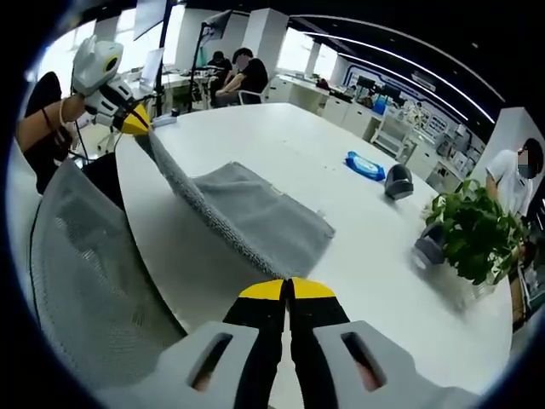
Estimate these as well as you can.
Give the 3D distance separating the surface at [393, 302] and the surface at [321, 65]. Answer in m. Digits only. 6.993
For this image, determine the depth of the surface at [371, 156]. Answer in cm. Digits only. 84.0
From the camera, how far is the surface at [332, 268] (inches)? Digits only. 12.8
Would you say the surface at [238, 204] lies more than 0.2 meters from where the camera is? Yes
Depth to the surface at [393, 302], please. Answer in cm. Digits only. 28.1
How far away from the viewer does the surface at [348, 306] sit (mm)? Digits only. 270
